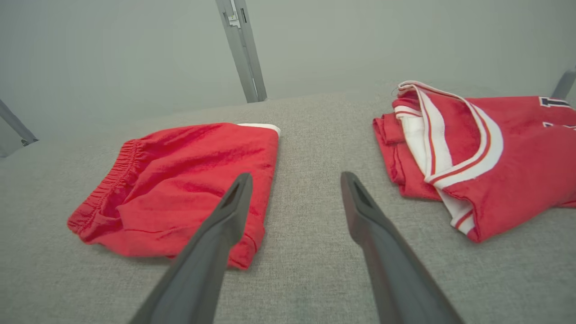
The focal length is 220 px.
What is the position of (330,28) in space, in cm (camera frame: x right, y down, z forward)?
(10.3, -31.3, 51.7)

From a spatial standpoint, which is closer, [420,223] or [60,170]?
[420,223]

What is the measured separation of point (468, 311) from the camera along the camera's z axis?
0.435ft

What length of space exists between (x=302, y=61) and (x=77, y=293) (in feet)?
1.90

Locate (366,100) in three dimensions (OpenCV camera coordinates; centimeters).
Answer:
(12.8, -9.7, 35.4)

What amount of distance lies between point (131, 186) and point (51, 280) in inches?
4.40

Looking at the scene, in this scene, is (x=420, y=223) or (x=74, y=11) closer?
(x=420, y=223)

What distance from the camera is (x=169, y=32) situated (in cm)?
53.8

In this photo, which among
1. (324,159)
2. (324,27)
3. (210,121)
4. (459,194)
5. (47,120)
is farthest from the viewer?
(47,120)

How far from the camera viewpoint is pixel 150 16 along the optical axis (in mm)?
515

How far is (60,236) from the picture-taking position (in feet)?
0.75

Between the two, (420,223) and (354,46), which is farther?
(354,46)

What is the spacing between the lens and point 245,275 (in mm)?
170

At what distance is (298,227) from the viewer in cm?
19.2

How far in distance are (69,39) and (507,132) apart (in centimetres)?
92.6

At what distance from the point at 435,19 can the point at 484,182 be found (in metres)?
0.51

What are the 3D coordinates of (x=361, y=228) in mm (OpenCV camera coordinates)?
(28, 25, 82)

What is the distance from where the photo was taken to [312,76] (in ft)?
1.93

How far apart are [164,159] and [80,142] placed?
299 millimetres

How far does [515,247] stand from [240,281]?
8.18 inches

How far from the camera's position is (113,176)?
226mm

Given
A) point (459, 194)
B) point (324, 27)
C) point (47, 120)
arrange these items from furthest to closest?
point (47, 120) → point (324, 27) → point (459, 194)

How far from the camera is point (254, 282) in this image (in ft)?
0.54
